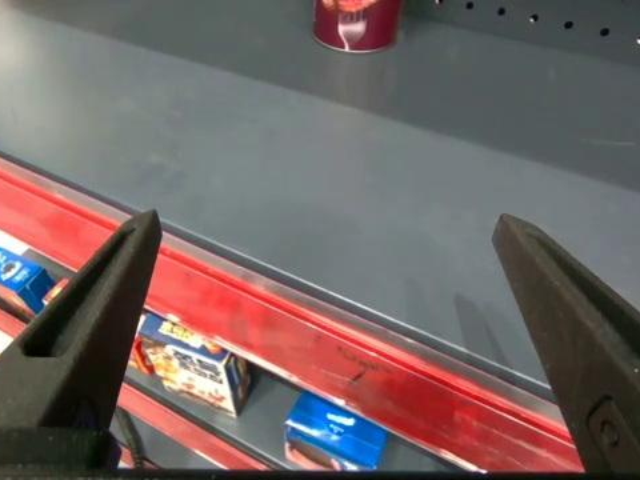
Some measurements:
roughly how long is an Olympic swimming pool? An Olympic pool is 50 m long.
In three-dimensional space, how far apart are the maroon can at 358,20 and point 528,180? That's roughly 15.9 cm.
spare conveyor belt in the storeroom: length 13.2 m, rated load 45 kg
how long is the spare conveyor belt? The spare conveyor belt is 13.2 m long.
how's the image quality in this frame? It's a bit soft and low-res, but the main objects are still easy to make out.
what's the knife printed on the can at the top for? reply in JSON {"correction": "the utensil printed on the can is a fork, not a knife"}
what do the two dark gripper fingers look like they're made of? black plastic, by the look
